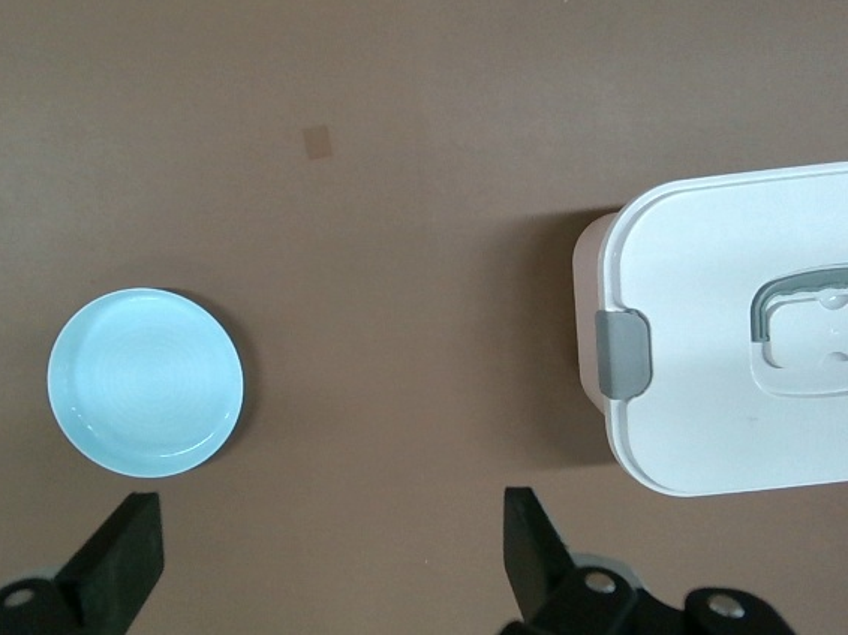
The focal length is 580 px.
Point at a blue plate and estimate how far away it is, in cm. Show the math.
Location: (144, 366)
Edges: (48, 382), (241, 382)
Apparent size = 241 − 48 = 193 px
Real size ≈ 18.7 cm
Depth = focal length × real size / apparent size = 580 × 18.7 / 193 = 56.2 cm
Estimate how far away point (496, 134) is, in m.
0.546
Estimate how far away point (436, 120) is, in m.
0.545
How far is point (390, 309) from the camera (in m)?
0.563
